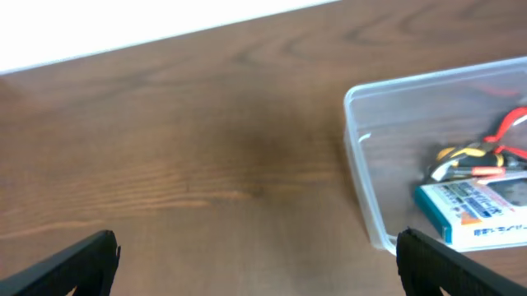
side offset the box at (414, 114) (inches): 8 to the right
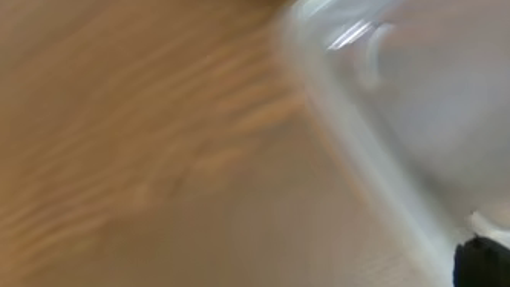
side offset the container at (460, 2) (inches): 6 to the right
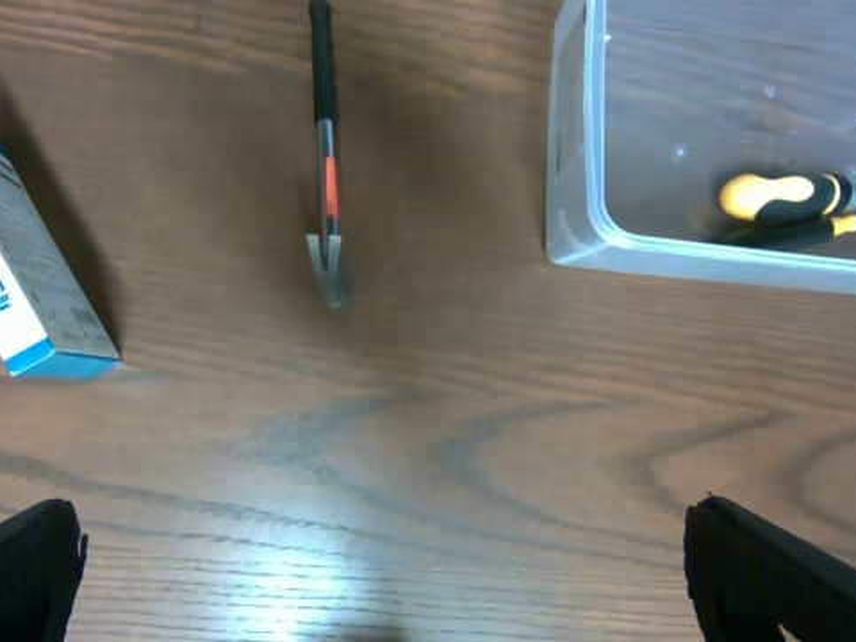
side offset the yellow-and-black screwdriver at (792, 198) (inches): 9 to the right
